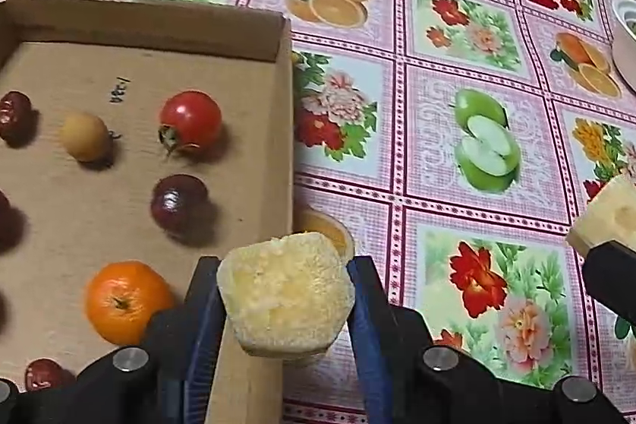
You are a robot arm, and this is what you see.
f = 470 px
<question>need width of the pale yellow peeled chunk at x=288, y=290
(Unit: millimeters)</question>
<answer>29mm</answer>
<question>Of the two, the cardboard tray and the pale yellow peeled chunk at x=288, y=290, which is closest to the camera?</question>
<answer>The pale yellow peeled chunk</answer>
